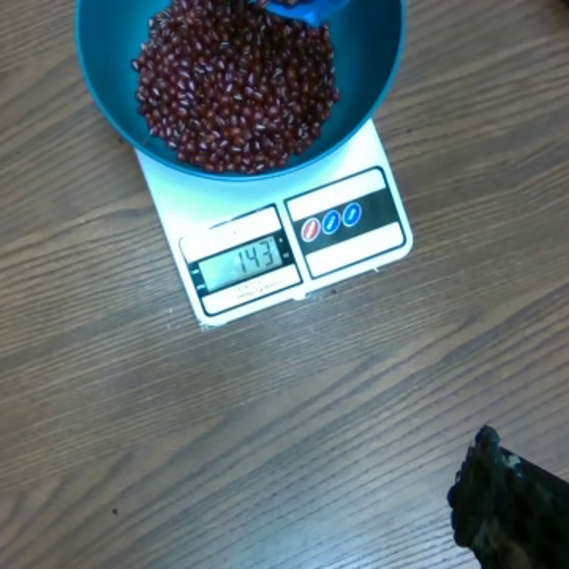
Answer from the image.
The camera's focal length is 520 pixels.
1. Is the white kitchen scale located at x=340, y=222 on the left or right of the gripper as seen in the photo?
Right
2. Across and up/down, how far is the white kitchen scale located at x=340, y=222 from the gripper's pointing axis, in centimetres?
Right by 7.6 cm, down by 3.8 cm
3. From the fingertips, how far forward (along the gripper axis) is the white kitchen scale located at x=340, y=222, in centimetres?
25.1 cm
